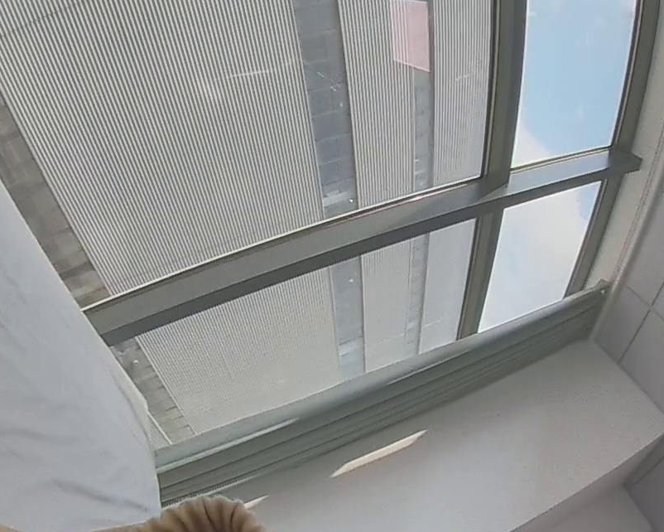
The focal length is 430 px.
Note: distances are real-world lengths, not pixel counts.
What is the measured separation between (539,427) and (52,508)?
2.37m

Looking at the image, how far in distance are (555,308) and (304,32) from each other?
6.339 ft

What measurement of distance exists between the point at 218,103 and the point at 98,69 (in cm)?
35.0

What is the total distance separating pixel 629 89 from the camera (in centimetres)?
189.6

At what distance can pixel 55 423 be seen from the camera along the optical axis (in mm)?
721

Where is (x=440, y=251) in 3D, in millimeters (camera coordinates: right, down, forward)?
(462, -69, 1860)

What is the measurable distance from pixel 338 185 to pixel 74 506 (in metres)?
1.28

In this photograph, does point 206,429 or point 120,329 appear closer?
point 120,329

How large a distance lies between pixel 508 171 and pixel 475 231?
0.30 metres

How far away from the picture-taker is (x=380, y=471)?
80.41 inches

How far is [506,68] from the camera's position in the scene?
4.964 feet

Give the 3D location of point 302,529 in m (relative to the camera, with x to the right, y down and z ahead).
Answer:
(-0.115, 1.256, 1.810)

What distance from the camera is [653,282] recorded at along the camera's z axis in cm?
214.4

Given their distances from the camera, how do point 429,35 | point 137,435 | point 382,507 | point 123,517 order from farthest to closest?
point 382,507 → point 429,35 → point 137,435 → point 123,517

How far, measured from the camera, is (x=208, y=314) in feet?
4.85

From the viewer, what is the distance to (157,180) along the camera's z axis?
125.4 cm

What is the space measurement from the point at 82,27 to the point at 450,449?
2334 millimetres

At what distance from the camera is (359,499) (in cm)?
193.0

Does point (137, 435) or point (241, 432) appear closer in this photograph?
point (137, 435)

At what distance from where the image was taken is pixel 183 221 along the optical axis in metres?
1.37

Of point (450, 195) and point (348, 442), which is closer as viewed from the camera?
point (450, 195)

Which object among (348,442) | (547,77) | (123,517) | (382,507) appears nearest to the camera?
(123,517)

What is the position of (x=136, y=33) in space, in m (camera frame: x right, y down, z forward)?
(-0.482, -0.628, 1.012)
